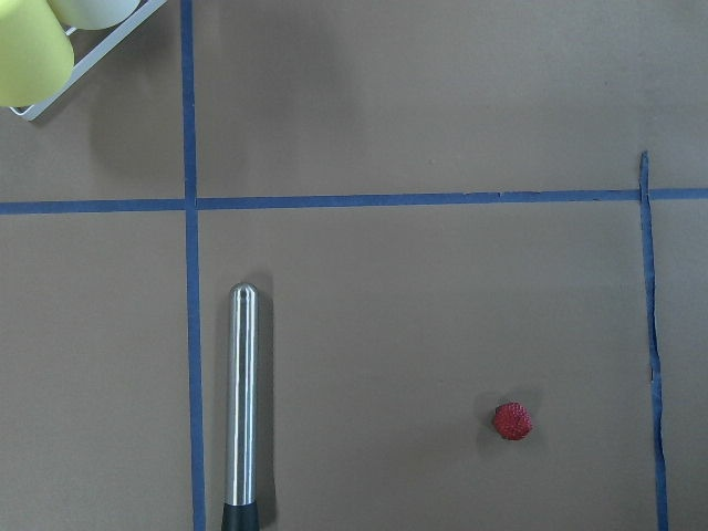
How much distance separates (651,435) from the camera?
1.490 feet

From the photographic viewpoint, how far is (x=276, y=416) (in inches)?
16.81

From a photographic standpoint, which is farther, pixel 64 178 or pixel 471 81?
pixel 471 81

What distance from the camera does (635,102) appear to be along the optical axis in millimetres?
467

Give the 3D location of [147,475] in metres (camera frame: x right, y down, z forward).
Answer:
(-0.167, 0.167, 0.416)

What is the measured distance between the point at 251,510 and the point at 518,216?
1.079 feet

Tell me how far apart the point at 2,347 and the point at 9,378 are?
2.5cm

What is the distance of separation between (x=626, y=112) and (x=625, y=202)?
0.083 metres

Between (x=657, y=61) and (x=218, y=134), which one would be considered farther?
(x=657, y=61)

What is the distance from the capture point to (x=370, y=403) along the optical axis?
0.434 metres

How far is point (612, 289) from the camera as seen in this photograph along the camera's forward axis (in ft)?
1.501

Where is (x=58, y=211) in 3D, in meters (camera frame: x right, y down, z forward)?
(-0.241, -0.046, 0.418)

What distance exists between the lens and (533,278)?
1.481 feet

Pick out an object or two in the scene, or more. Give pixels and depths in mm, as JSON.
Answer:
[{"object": "strawberry", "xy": [510, 419], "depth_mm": 419}, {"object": "steel rod", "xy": [240, 410], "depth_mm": 408}]

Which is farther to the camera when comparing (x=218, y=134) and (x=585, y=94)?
(x=585, y=94)

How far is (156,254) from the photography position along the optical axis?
424 mm

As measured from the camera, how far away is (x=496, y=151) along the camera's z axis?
45.3 cm

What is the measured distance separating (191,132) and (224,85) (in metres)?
0.048
